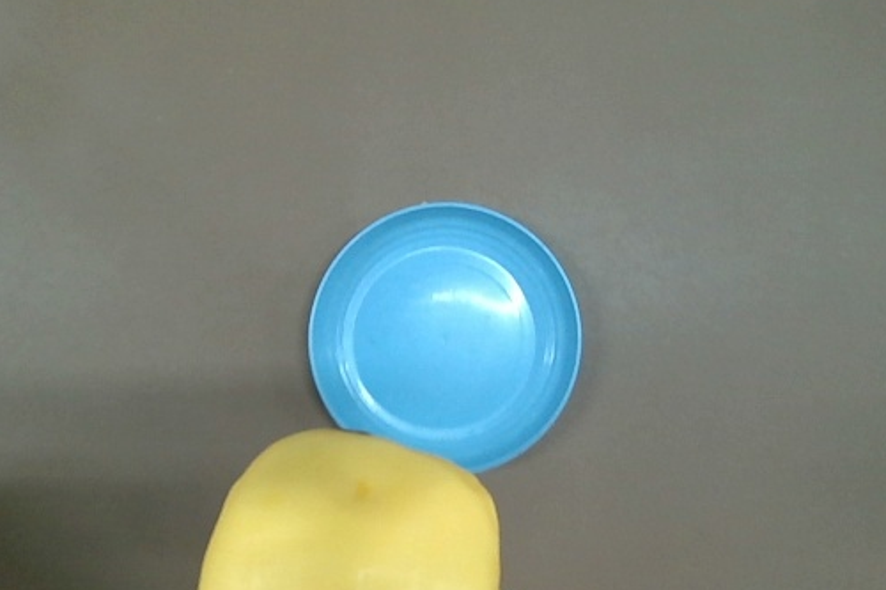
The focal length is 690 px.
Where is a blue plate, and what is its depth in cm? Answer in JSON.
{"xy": [443, 328], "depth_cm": 50.9}
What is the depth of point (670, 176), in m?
0.50
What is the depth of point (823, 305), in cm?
50.5
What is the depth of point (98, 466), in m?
0.53
